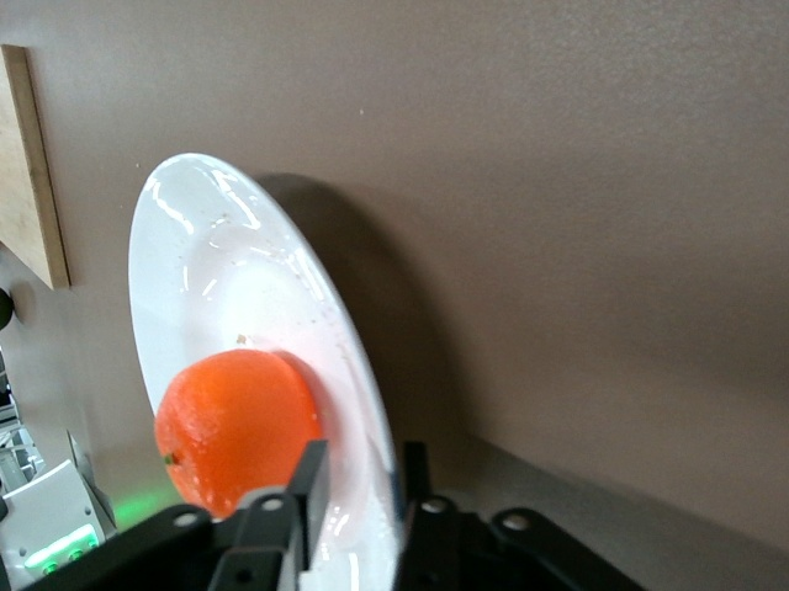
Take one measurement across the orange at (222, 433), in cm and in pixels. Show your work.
Real span: about 6.2 cm
Edges: (167, 464), (306, 387)
Apparent span = sqrt((306 - 167)^2 + (464 - 387)^2) = 159 px
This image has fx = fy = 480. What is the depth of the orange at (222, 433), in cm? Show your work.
Distance = focal length * real span / apparent span = 480 * 6.2 / 159 = 18.7 cm
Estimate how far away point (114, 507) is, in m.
0.609
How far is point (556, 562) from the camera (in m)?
0.096
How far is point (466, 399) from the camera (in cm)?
16.3
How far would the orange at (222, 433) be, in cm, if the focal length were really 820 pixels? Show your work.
Distance = focal length * real span / apparent span = 820 * 6.2 / 159 = 32.0 cm
